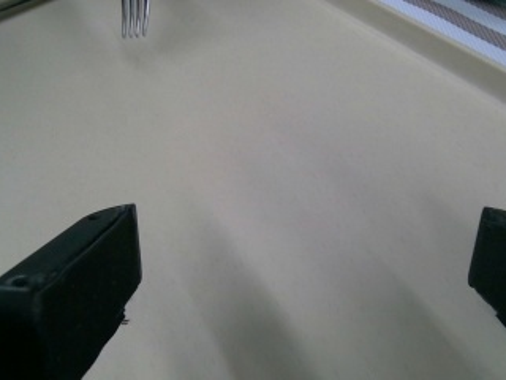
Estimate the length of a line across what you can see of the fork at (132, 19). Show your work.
True span ≈ 1.6 cm
Endpoints: (122, 19), (147, 19)
Span in pixels = 147 − 122 = 25 px
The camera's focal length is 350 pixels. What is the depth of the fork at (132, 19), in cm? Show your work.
Distance = focal length × true span / span in pixels = 350 × 1.6 / 25 = 22.4 cm
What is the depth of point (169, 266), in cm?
13.4
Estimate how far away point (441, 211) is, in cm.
13.2
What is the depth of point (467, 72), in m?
0.161
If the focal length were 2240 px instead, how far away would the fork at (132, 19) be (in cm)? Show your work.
Distance = focal length × true span / span in pixels = 2240 × 1.6 / 25 = 143.4 cm
